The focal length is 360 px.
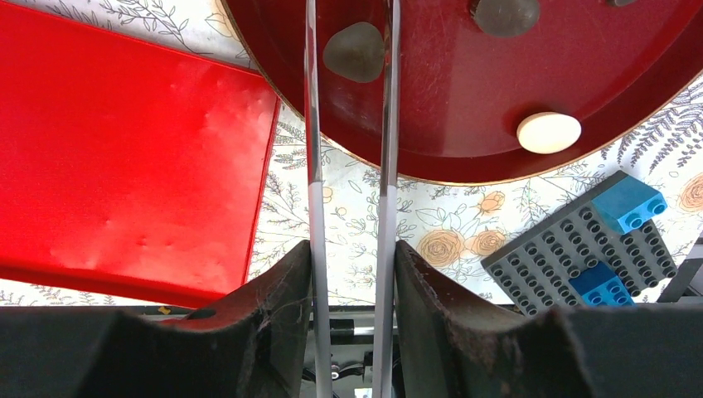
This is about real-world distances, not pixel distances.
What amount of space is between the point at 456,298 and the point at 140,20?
226mm

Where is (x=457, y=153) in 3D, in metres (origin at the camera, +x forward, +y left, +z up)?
(0.252, -0.072, 0.035)

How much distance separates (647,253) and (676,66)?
0.160m

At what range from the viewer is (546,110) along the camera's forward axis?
24.1 cm

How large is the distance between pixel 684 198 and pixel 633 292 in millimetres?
92

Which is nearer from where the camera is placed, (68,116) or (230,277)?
(68,116)

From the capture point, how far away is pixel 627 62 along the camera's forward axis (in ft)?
0.747

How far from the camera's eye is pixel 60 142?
0.231 meters

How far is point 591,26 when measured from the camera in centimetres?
21.6

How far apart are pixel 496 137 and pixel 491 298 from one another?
0.532 feet

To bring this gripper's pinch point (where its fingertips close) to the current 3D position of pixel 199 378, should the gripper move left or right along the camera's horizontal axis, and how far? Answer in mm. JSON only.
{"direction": "left", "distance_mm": 20}

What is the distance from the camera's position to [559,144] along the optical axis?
23.5 centimetres

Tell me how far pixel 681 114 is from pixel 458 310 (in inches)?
11.34

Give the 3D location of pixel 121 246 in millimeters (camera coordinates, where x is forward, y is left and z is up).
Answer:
(275, 181, -34)

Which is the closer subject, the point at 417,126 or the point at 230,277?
the point at 417,126

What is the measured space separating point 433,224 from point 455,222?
0.018 m

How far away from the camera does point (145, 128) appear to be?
0.231 meters

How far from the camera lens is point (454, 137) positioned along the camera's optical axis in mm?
246

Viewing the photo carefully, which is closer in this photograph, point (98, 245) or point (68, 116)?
point (68, 116)

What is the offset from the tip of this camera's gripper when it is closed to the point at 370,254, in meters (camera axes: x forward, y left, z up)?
(0.147, -0.014, -0.024)

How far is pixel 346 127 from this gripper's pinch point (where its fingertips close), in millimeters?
104

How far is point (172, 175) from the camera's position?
24.9cm

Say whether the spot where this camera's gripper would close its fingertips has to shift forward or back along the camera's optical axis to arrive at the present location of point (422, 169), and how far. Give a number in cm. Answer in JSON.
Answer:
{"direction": "forward", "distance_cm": 9.1}

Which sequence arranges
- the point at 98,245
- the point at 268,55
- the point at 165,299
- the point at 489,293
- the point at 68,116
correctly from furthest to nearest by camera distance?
1. the point at 489,293
2. the point at 165,299
3. the point at 98,245
4. the point at 68,116
5. the point at 268,55

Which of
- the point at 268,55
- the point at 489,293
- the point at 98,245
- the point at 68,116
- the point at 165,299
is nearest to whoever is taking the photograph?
the point at 268,55

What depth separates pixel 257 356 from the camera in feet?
0.209

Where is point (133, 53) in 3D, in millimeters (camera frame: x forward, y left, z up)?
(208, 130, 88)
